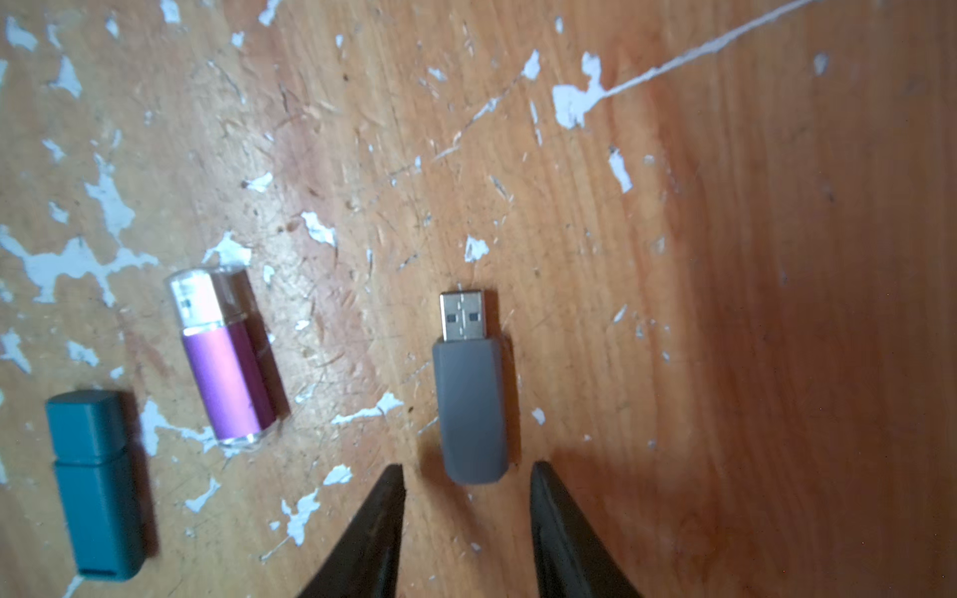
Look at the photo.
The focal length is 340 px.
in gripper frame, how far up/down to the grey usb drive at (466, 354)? For the arm to point straight at the grey usb drive at (466, 354), its up/down shift in the gripper's frame is 30 millimeters up.
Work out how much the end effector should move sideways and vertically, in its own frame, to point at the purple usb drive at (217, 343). The in-plane displacement from the gripper axis to the purple usb drive at (217, 343) amounts to 74 millimeters to the left and 32 millimeters up.
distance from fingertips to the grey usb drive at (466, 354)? The grey usb drive at (466, 354) sits 35 millimeters from the gripper's fingertips.
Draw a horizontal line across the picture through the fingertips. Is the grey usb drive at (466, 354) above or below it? The grey usb drive at (466, 354) appears above the fingertips in the picture.
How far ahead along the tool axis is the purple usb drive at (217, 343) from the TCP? The purple usb drive at (217, 343) lies ahead of the gripper tips, along the gripper axis, by 18 millimeters.
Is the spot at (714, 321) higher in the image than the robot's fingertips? Yes.
